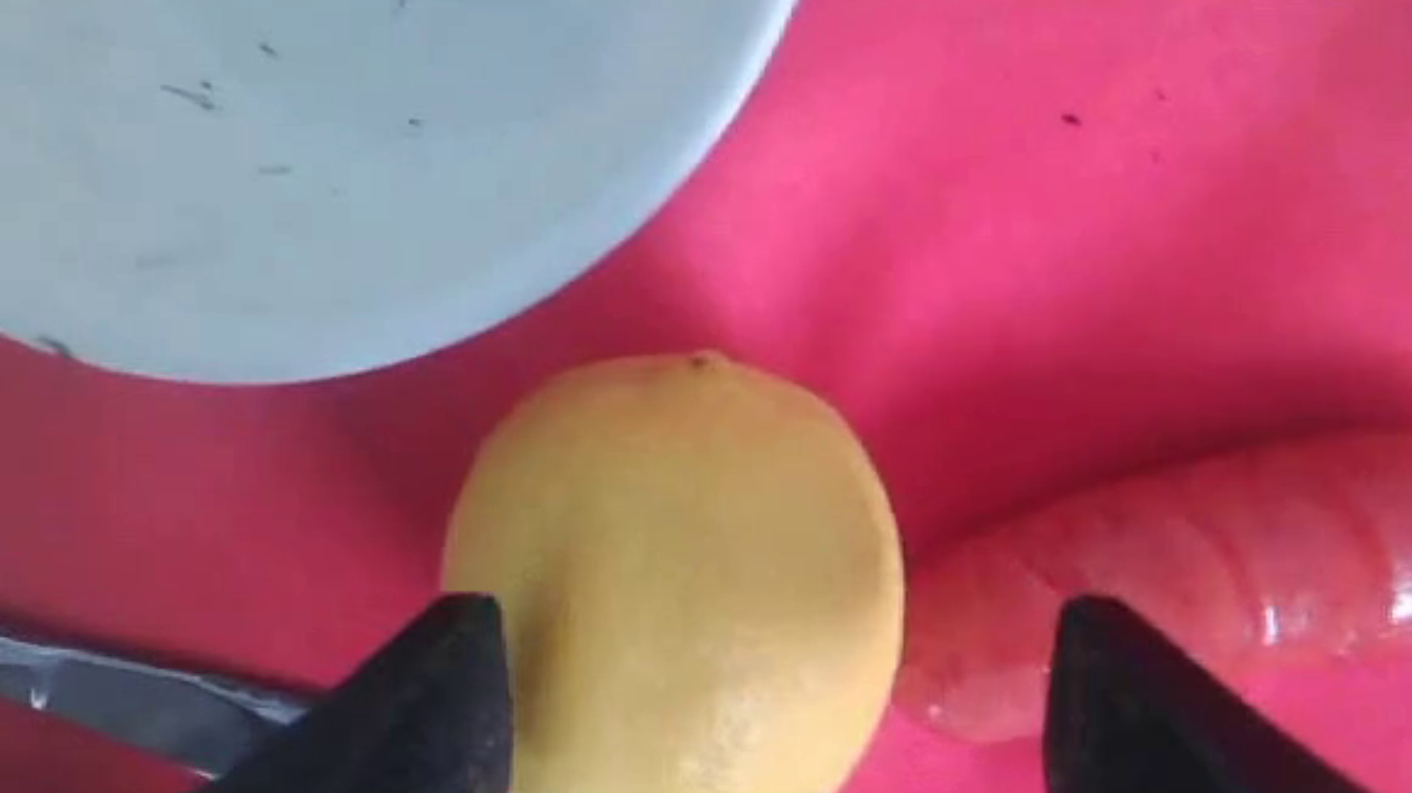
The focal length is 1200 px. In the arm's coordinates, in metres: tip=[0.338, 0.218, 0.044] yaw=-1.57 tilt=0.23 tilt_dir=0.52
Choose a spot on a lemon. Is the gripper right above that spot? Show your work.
Lemon: at (670, 619)
Where the gripper would land: (795, 660)
Gap right in the picture: about -0.012 m
Gap up in the picture: about 0.005 m
Picture right, in the arm's axes = (cos(yaw), sin(yaw)) = (cos(-1.57), sin(-1.57)) = (0.001, -1.000)
Picture up, in the arm's axes = (-sin(yaw), cos(yaw)) = (1.000, 0.001)
Move = gap right * picture right + gap up * picture up = -0.012 * (0.001, -1.000) + 0.005 * (1.000, 0.001) = (0.005, 0.012) m
Target = tip + move = (0.338, 0.218) + (0.005, 0.012) = (0.343, 0.230) m
Length of the move = sqrt(0.005^2 + 0.012^2) = 0.013 m
Lined up (within 0.02 m)? 0.013 < 0.02, so yes
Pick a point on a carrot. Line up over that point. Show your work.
Carrot: at (1242, 570)
Where the gripper would land: (795, 660)
Gap right in the picture: about 0.053 m
Gap up in the picture: about 0.003 m
Picture right, in the arm's axes = (cos(yaw), sin(yaw)) = (cos(-1.57), sin(-1.57)) = (0.001, -1.000)
Picture up, in the arm's axes = (-sin(yaw), cos(yaw)) = (1.000, 0.001)
Move = gap right * picture right + gap up * picture up = 0.053 * (0.001, -1.000) + 0.003 * (1.000, 0.001) = (0.003, -0.053) m
Target = tip + move = (0.338, 0.218) + (0.003, -0.053) = (0.341, 0.165) m
Length of the move = sqrt(0.003^2 + (-0.053)^2) = 0.053 m
Lined up before moving (within 0.02 m)? 0.053 >= 0.02, so no
